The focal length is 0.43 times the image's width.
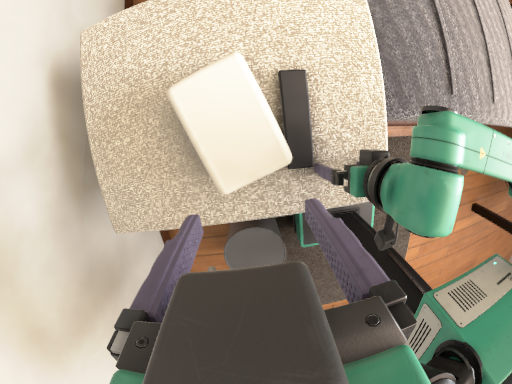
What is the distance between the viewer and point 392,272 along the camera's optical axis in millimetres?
541

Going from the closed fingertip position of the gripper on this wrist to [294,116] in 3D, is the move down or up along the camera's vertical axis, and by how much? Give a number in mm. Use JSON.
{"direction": "up", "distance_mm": 150}

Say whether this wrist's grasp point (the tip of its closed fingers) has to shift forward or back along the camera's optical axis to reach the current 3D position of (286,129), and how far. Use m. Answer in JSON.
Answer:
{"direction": "forward", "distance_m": 0.203}

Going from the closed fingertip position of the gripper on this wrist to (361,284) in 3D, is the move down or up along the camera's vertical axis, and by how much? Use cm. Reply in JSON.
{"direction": "down", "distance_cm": 1.8}

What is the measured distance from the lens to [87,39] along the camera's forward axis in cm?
29.6

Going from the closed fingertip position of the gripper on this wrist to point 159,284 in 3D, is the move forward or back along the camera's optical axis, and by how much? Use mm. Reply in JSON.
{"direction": "back", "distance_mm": 79}

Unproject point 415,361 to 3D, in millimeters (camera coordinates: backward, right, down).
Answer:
(-31, 38, 41)

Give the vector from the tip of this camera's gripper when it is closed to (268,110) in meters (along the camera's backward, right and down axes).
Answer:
(-0.114, 0.019, -0.128)

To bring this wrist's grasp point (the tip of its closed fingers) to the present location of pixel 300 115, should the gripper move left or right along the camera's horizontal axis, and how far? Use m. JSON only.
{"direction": "right", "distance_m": 0.080}

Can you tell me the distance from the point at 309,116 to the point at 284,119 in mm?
45

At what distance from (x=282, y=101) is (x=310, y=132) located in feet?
0.24

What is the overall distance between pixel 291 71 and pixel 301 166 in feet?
0.56

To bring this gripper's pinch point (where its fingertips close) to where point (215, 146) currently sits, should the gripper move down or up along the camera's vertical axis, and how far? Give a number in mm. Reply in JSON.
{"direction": "up", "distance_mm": 81}

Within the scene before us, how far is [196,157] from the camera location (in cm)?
39.4

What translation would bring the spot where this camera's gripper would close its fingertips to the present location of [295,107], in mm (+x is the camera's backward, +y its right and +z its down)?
(-191, 71, -165)

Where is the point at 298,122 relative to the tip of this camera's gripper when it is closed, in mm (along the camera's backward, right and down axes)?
(-199, 77, -140)

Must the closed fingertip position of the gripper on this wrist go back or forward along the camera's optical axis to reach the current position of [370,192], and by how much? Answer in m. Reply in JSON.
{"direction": "forward", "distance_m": 0.069}

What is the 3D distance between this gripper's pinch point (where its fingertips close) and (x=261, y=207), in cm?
26.2

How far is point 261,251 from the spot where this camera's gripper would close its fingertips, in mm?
838

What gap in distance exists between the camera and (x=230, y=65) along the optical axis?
0.843ft
